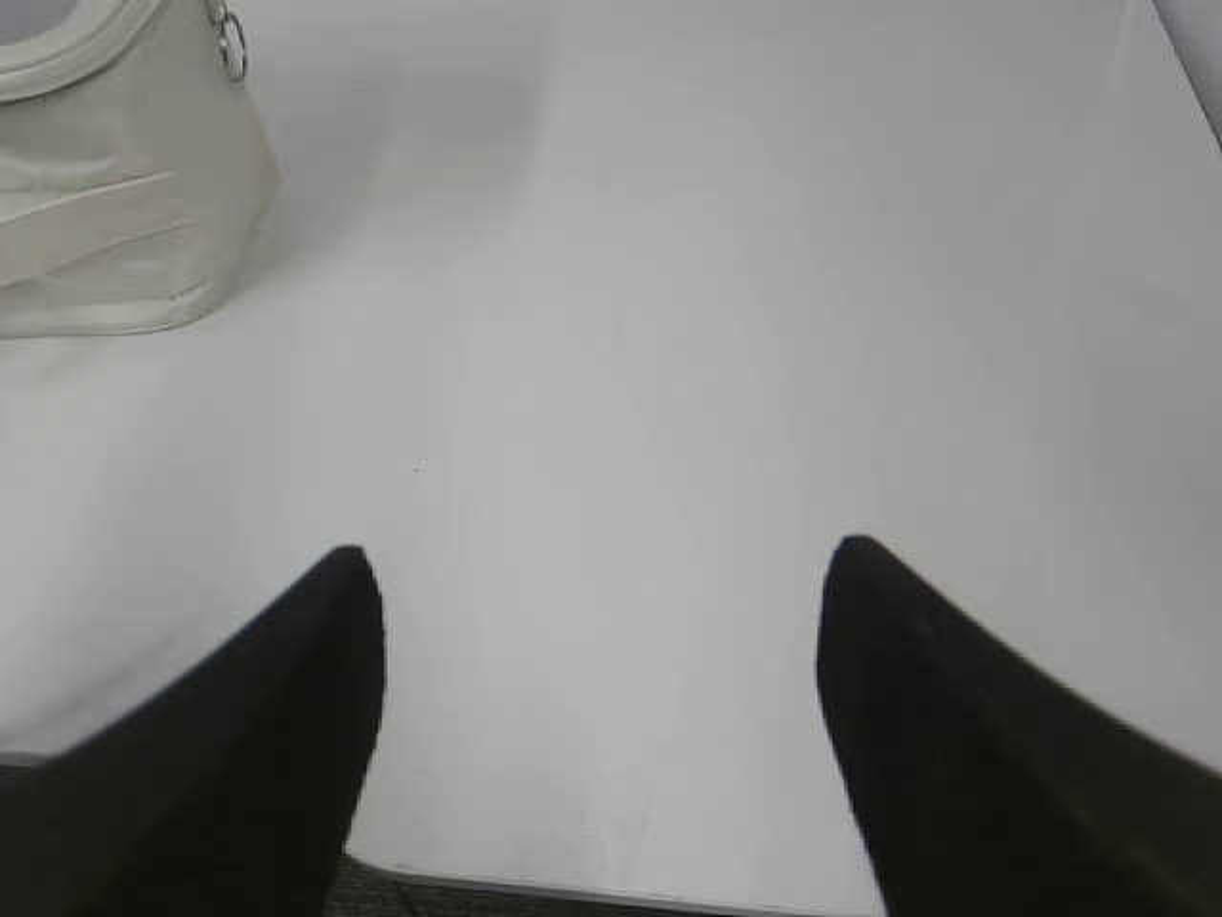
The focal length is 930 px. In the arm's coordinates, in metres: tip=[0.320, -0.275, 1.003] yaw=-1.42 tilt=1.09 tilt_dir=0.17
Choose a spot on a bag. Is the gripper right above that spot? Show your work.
Bag: pixel (115, 172)
Going straight down, the gripper lands: below the image
Gap right in the image ~ -0.200 m
Gap up in the image ~ 0.268 m
Image right, in the arm's axes = (cos(yaw), sin(yaw)) = (cos(-1.42), sin(-1.42)) = (0.150, -0.989)
Image up, in the arm's axes = (-sin(yaw), cos(yaw)) = (0.989, 0.150)
Move = gap right * image right + gap up * image up = -0.200 * (0.150, -0.989) + 0.268 * (0.989, 0.150) = (0.235, 0.238) m
Target = tip + move = (0.320, -0.275) + (0.235, 0.238) = (0.555, -0.037) m
Distance to move = sqrt(0.235**2 + 0.238**2) = 0.334 m
Lined up (within 0.02 m)? 0.334 >= 0.02, so no
